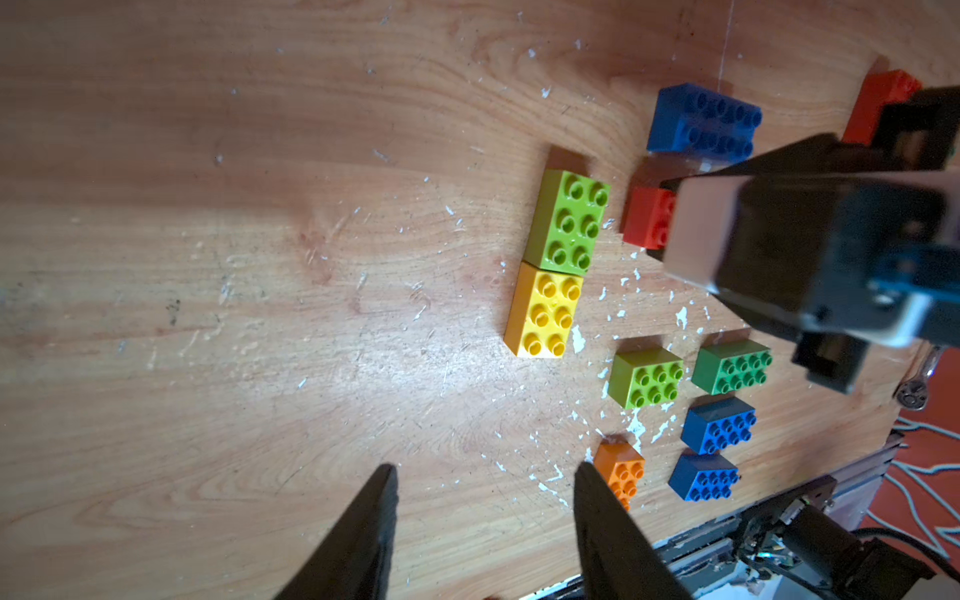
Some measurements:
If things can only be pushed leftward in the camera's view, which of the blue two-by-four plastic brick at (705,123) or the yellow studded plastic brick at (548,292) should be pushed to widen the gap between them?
the yellow studded plastic brick

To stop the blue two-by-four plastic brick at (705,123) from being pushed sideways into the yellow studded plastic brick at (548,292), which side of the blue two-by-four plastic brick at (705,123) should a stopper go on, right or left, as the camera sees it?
left

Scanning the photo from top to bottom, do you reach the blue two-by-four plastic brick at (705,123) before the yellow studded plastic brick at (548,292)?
yes

